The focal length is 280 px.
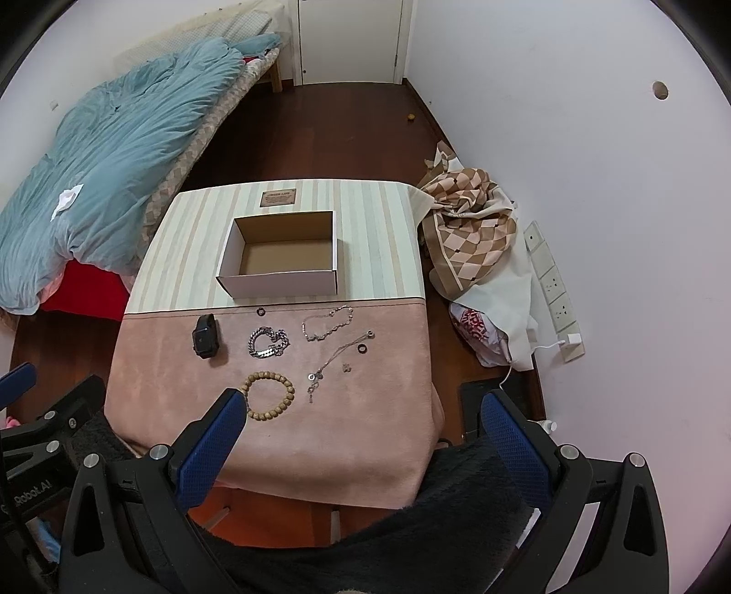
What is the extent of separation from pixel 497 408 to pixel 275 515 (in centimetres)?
83.2

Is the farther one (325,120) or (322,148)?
(325,120)

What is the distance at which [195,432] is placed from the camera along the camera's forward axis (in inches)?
2.95

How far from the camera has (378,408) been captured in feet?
1.239

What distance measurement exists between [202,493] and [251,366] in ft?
1.142

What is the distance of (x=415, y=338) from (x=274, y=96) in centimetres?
233.9

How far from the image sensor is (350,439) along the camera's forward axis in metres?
0.356

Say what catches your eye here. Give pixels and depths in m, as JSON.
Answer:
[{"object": "box", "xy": [279, 286], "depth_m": 0.411}]

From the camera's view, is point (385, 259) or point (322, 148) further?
point (322, 148)

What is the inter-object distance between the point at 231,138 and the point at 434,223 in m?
1.443

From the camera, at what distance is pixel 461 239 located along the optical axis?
0.843m

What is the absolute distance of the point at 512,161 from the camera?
0.797 meters

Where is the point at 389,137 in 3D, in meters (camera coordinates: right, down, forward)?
(0.150, -1.016, 1.426)

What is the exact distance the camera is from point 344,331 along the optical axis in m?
0.425

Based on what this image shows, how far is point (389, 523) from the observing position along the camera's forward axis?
29.3cm

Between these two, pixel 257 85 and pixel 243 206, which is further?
pixel 257 85

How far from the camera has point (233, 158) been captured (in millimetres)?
1300

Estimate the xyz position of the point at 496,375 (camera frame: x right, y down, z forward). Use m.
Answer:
(0.444, 0.217, 0.847)
